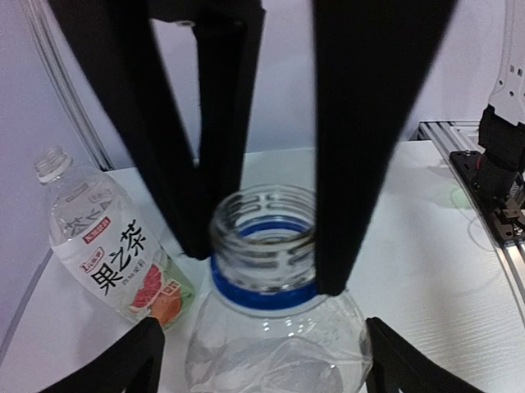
Operator: To retreat from the white cap at (53, 161), should a gripper at the image's centre head right or left in the picture?
a: right
b: left
Robot: a
Operator: Placing a thin print of this photo face up on a lightbox and looking down, which side would the bottle at (101, 237) appear on: left or right?
a: right
b: left
Robot: b
Operator: From the camera's perspective, should a hand pushing the bottle at (101, 237) sideways away from the gripper start on its left or right side?
a: left
b: right
Robot: b
Operator: Suppose the robot wants the white cap at (53, 161) to leave its view as fast as possible. Should it rotate the camera left or right?
a: left
b: right
Robot: b
